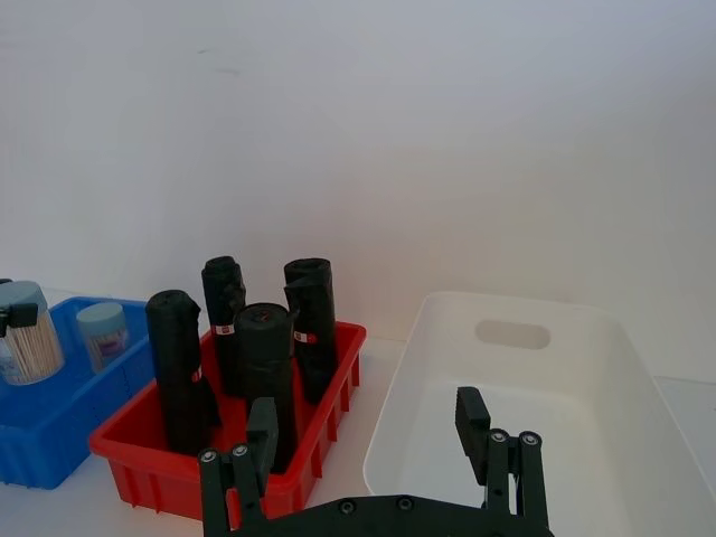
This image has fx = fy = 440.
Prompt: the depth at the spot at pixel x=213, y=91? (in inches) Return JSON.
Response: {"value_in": 22.1}

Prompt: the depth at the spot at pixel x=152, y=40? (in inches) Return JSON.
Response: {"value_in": 21.9}

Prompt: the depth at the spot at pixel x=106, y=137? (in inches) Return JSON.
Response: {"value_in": 24.7}

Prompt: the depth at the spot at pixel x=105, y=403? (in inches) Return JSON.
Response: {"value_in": 17.2}

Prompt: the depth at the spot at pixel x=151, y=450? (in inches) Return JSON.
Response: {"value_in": 13.3}

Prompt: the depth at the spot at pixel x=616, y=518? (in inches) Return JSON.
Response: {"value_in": 13.7}

